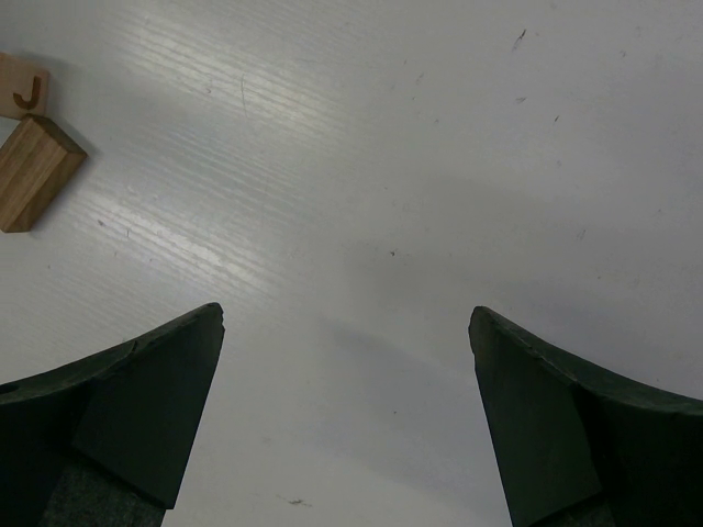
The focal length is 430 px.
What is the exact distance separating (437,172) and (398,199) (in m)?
0.024

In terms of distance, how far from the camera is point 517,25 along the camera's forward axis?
20.9 centimetres

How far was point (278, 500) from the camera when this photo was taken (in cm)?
25.1

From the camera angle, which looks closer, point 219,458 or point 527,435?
point 527,435

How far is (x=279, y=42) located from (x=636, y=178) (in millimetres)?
192

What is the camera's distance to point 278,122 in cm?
22.5

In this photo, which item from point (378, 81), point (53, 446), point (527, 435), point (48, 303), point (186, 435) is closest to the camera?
point (53, 446)

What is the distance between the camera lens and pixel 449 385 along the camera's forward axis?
0.768 ft

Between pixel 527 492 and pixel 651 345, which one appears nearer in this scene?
pixel 527 492

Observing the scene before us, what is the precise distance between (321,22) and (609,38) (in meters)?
0.141

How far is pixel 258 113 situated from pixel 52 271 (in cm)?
15.0

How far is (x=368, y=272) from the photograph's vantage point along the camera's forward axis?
23.0 centimetres

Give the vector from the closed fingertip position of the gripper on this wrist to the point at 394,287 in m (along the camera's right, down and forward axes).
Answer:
(0.024, -0.005, 0.081)

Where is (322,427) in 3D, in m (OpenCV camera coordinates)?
(-0.021, 0.094, 0.243)

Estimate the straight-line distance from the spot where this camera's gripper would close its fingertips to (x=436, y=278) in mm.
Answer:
91

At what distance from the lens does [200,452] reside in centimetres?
25.1

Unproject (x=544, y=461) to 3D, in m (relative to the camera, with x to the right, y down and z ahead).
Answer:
(0.038, 0.042, 0.089)

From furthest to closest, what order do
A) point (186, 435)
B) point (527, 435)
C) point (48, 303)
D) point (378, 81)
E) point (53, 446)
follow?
point (48, 303), point (378, 81), point (186, 435), point (527, 435), point (53, 446)

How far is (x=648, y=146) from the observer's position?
0.211m

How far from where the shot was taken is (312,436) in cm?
24.4

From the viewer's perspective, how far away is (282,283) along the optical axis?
0.235m

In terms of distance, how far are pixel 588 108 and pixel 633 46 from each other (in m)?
0.034

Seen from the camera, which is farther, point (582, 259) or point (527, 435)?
point (582, 259)

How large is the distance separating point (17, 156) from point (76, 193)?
0.031 meters

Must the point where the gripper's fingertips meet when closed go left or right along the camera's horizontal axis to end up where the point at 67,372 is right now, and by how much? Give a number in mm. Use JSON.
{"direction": "left", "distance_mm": 55}

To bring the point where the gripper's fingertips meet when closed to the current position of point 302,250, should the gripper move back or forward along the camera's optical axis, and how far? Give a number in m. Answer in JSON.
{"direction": "forward", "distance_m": 0.083}

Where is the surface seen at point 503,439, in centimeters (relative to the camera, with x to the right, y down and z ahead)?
(3.8, 4.8, 11.4)
